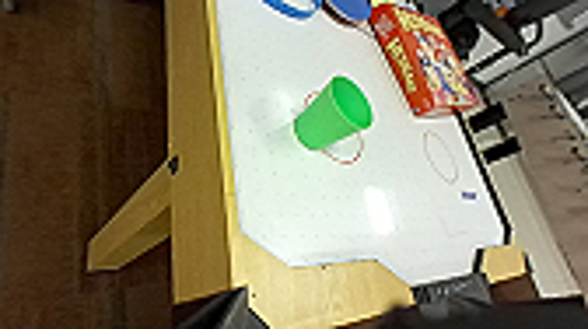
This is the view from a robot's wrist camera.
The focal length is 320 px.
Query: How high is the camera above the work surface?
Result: About 11.3in
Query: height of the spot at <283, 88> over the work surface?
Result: About 0.0in
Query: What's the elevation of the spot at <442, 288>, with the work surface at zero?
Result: About 0.8in
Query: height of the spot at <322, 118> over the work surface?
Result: About 2.3in
